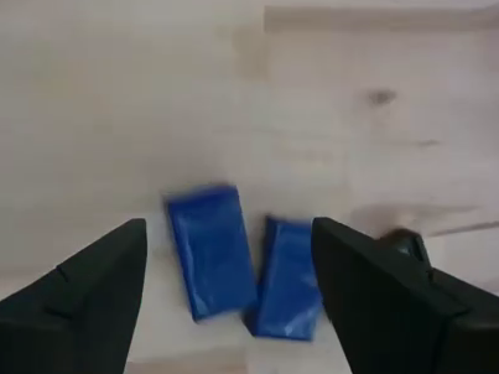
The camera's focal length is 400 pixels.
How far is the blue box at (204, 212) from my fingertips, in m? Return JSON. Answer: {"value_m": 0.077}
